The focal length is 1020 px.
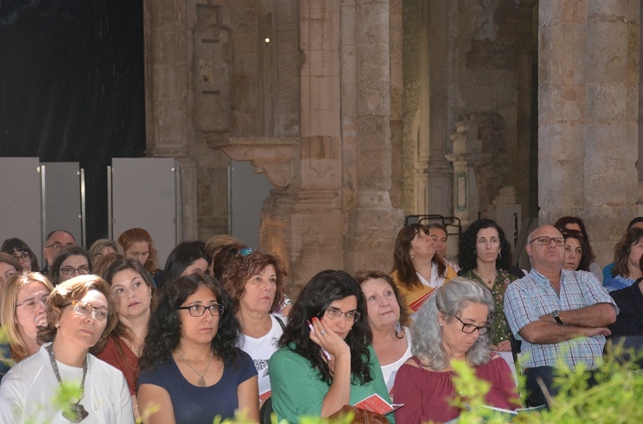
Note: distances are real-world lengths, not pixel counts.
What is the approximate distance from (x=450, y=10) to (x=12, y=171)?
9545 millimetres

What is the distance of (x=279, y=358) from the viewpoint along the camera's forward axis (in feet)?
14.4

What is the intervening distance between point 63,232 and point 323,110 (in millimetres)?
5433

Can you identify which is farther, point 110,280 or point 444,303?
point 110,280

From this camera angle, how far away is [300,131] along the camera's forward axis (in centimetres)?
1316

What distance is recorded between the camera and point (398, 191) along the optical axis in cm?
1966

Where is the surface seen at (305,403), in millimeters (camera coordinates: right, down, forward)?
(-69, 804, 4297)

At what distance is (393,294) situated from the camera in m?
5.33

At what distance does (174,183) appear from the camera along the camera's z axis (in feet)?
43.8

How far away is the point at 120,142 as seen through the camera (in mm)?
16734

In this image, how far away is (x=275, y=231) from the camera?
13.3m

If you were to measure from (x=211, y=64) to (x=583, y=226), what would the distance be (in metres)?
8.88

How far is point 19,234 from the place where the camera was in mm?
12617

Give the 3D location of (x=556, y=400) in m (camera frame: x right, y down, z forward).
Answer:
(0.42, 0.34, 1.85)

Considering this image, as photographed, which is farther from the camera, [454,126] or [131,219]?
[454,126]

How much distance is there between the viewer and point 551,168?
386 inches

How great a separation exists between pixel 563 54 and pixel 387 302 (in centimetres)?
520

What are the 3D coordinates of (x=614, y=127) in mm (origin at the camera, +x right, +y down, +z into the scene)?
(2758, -793, 9641)

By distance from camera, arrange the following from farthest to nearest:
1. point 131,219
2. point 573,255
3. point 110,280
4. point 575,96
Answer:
point 131,219
point 575,96
point 573,255
point 110,280

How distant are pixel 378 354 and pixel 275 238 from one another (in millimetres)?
8007

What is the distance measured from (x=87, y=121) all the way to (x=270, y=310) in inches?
465

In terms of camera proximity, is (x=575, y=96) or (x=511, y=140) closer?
(x=575, y=96)

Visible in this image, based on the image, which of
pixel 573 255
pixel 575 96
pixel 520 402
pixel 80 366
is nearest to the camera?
pixel 520 402
